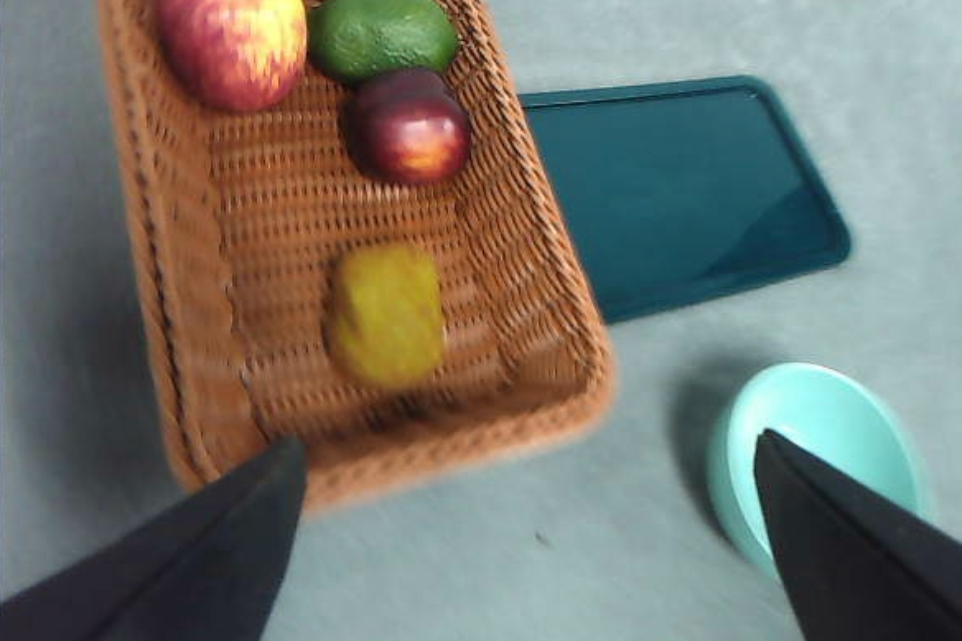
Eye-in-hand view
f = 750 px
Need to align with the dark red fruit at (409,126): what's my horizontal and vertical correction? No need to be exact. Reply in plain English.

Shift 6 cm left and 1 cm up.

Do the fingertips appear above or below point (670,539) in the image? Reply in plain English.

In the image, the fingertips are above point (670,539).

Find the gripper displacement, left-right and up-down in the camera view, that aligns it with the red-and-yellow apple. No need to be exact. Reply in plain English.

Jog 14 cm left and 6 cm up.

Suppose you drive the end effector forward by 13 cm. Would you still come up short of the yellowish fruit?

yep

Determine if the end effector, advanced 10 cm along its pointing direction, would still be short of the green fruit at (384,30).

yep

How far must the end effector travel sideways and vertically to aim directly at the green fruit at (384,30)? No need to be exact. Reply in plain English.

Move 8 cm left and 5 cm up.

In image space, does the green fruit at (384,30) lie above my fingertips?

Yep.

